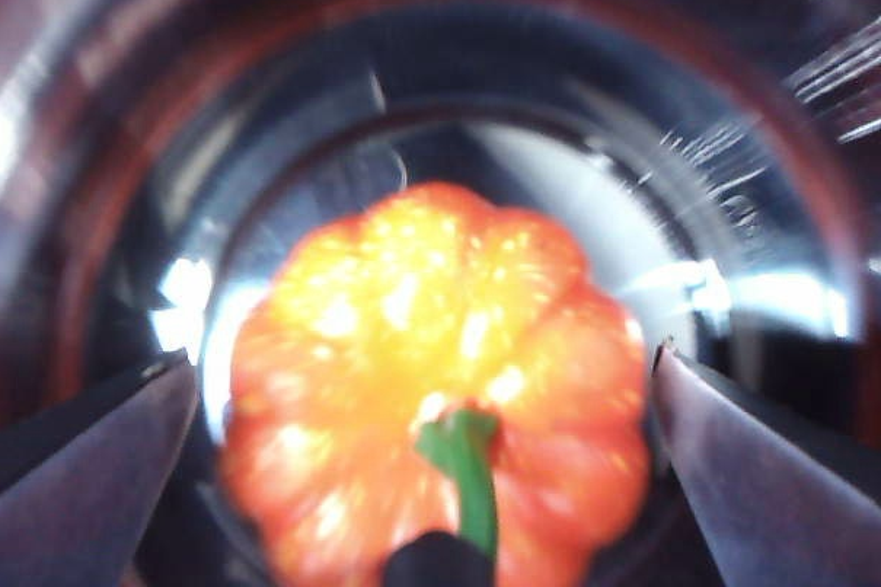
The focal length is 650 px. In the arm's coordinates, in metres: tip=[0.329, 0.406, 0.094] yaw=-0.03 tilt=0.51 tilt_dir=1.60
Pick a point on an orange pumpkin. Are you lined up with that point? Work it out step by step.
Orange pumpkin: at (385, 324)
Going straight down, the gripper lands at: (426, 362)
Gap right in the image ≈ -0.006 m
Gap up in the image ≈ 0.008 m
Image right, in the arm's axes = (cos(yaw), sin(yaw)) = (cos(-0.03), sin(-0.03)) = (1.000, -0.030)
Image up, in the arm's axes = (-sin(yaw), cos(yaw)) = (0.030, 1.000)
Move = gap right × image right + gap up × image up = -0.006 × (1.000, -0.030) + 0.008 × (0.030, 1.000) = (-0.006, 0.008) m
Target = tip + move = (0.329, 0.406) + (-0.006, 0.008) = (0.323, 0.414) m
Distance to move = √((-0.006)² + 0.008²) = 0.010 m
Lined up (within 0.02 m)? 0.010 < 0.02, so yes
